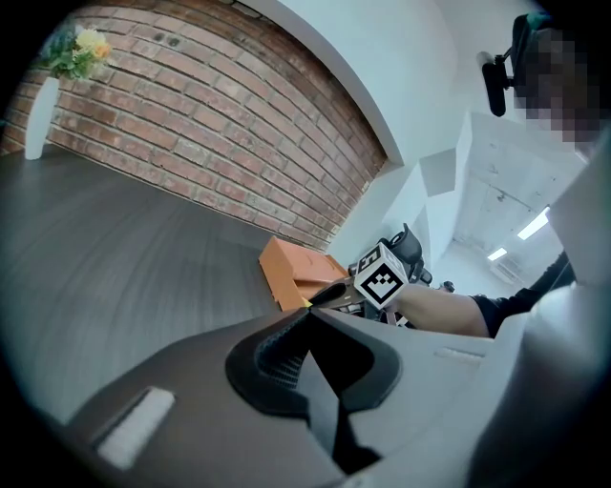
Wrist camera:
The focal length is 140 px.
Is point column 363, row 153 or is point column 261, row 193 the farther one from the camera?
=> point column 363, row 153
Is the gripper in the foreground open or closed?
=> The gripper appears to be open.
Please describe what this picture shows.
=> A wide-angle view from a gripper shows a dark grey surface with an orange box and a white vase of flowers, a brick wall behind, and a person's arm near a device bearing a patterned cube.
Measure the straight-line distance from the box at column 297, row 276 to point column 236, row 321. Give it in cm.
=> 13.4 cm
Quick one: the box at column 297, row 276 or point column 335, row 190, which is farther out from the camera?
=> point column 335, row 190
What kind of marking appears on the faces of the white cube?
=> Black-and-white square marker patterns
